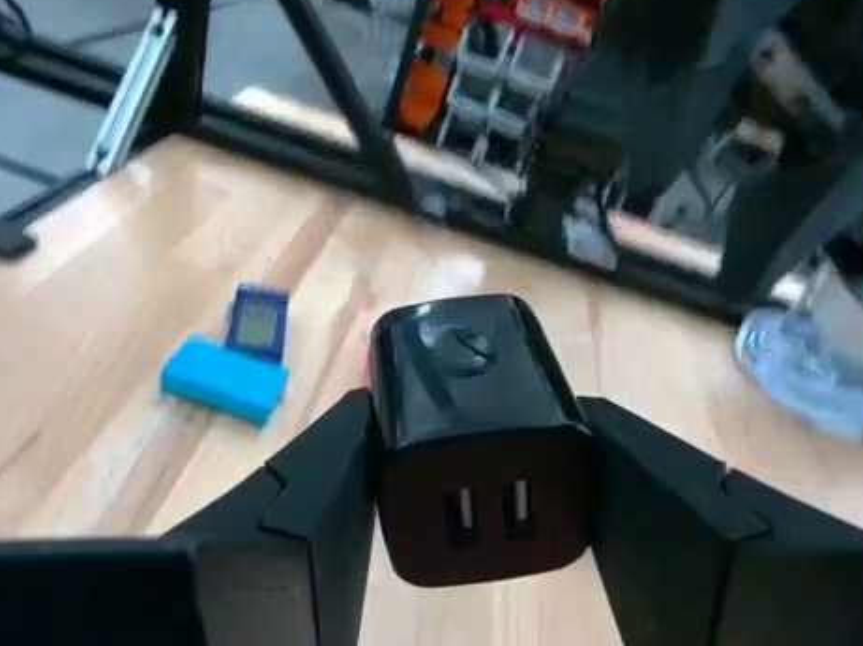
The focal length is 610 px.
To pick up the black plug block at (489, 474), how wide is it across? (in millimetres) It's about 29 mm across.
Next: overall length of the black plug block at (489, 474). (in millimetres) Probably 48 mm.
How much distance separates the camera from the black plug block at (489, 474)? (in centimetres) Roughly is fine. The camera is 9 cm from the black plug block at (489, 474).
